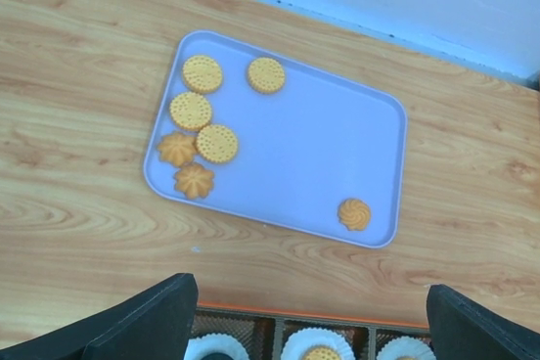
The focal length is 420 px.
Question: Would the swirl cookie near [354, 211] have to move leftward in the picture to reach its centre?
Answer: Yes.

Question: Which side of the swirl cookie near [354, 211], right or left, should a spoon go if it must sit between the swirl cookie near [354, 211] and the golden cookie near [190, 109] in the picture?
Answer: Left.

